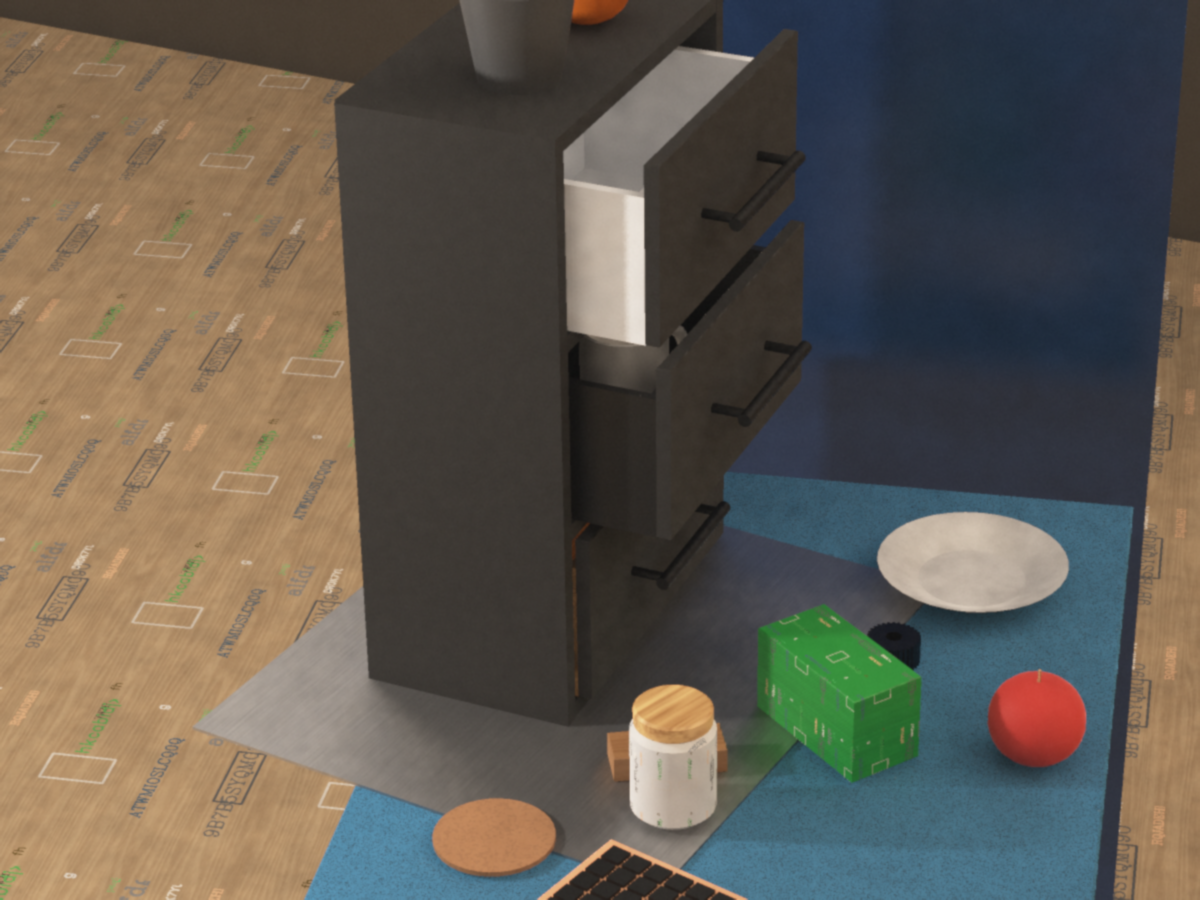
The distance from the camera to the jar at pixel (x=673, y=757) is 7.6 ft.
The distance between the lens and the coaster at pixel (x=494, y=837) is 7.7 ft.
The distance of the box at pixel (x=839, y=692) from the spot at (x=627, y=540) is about 0.7 ft.
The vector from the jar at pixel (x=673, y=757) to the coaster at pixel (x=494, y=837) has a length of 0.5 ft.
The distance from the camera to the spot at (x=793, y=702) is 8.1 ft.
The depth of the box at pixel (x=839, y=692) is 7.8 ft.
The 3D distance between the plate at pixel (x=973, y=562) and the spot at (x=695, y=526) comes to 0.8 ft.
